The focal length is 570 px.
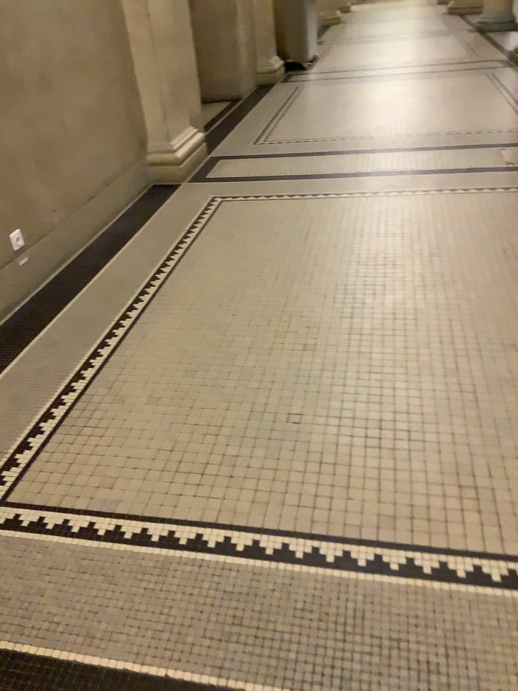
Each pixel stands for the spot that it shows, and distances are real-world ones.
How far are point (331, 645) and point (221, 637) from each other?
0.83 ft

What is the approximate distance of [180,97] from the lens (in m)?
4.73

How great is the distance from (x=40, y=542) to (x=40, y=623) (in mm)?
260

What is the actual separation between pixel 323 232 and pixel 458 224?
765mm

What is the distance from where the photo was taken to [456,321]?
2379 millimetres

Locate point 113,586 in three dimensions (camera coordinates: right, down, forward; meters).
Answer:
(-0.37, 0.64, 1.46)

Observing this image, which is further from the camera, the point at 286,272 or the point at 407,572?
the point at 286,272

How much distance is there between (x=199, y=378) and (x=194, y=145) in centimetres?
323

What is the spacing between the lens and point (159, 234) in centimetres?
354

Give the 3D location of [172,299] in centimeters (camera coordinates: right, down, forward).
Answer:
(-41, -19, 277)

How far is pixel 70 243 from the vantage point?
325 cm

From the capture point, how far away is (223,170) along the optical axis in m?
4.53

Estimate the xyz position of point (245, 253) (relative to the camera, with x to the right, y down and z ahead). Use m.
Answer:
(-0.07, -0.47, 3.16)

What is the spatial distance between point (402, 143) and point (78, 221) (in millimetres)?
2816

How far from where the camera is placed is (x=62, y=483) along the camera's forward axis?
179 cm

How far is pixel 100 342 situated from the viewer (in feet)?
8.16

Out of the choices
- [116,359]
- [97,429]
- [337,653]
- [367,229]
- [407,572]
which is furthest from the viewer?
[367,229]

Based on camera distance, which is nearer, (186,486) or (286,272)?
(186,486)

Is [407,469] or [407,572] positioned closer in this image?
[407,572]

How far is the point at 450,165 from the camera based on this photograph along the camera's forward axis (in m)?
4.18

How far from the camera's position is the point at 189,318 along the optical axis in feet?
8.51

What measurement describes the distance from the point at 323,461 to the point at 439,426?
1.34 feet

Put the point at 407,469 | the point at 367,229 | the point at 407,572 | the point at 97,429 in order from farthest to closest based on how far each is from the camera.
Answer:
the point at 367,229 > the point at 97,429 > the point at 407,469 > the point at 407,572
